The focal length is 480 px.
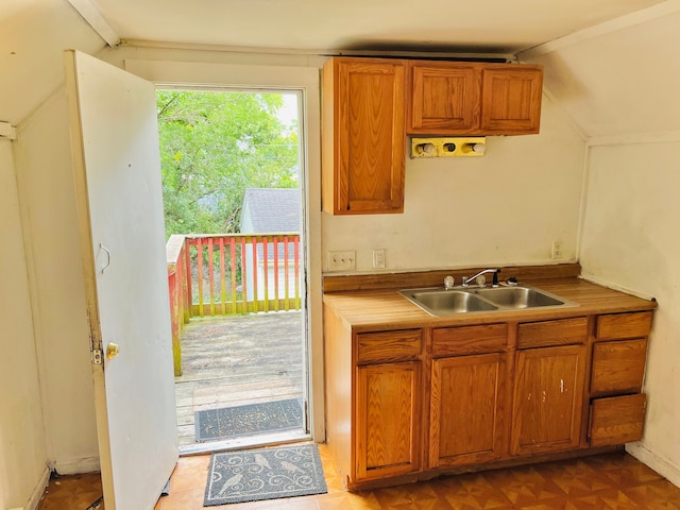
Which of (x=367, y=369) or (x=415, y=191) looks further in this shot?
(x=415, y=191)

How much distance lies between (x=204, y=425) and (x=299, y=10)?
2.36 meters

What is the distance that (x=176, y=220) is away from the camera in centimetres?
621

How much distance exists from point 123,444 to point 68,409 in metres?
0.75

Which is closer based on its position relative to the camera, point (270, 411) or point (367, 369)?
point (367, 369)

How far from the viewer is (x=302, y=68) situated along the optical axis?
244cm

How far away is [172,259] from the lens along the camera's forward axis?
3.83 meters

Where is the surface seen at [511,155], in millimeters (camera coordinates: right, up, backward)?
(990, 573, -2781)

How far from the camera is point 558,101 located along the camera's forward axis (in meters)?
2.74

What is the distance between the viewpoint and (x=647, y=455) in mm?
2518

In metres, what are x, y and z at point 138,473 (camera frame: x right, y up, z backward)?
(-0.84, -0.92, -2.02)

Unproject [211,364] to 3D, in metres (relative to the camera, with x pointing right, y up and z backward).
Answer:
(-1.05, -0.90, -3.96)

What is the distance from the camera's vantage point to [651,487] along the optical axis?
7.67ft

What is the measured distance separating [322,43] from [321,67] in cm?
17

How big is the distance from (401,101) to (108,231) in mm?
1403

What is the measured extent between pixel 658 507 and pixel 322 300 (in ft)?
6.05

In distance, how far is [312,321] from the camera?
8.73 ft

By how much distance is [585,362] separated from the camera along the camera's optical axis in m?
2.40

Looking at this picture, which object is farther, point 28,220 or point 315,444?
point 315,444

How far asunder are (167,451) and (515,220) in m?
2.28

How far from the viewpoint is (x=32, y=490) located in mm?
2195
